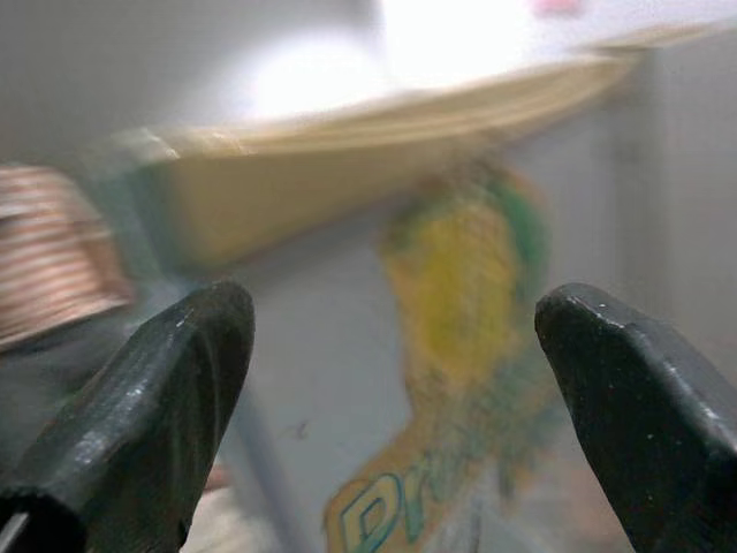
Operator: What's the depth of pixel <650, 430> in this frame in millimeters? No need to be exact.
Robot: 65 mm
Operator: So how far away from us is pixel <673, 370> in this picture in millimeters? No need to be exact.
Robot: 64 mm
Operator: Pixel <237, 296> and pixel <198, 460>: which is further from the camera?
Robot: Pixel <237, 296>
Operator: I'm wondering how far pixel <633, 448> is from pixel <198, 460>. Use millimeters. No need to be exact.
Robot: 66 mm
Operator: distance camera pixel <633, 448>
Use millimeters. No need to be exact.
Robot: 69 mm
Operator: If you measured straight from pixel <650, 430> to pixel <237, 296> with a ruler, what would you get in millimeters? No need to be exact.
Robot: 76 mm
